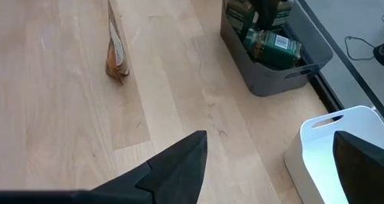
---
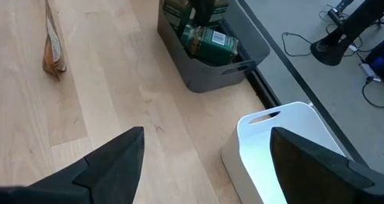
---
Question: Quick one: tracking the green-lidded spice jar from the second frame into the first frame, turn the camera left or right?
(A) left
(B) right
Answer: B

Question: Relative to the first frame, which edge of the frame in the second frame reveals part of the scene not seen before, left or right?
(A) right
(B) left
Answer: A

